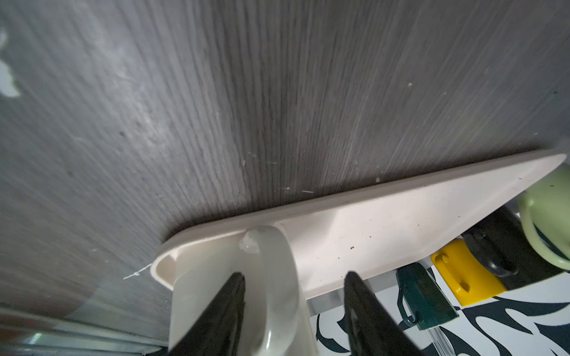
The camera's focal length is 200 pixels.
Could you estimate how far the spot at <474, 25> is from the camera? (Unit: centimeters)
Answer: 8.3 centimeters
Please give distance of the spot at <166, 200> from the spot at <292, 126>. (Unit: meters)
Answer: 0.075 meters
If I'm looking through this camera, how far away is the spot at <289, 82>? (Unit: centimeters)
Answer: 7.8 centimeters
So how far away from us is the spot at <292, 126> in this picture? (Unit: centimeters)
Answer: 9.4 centimeters
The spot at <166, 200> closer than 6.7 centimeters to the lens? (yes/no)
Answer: No
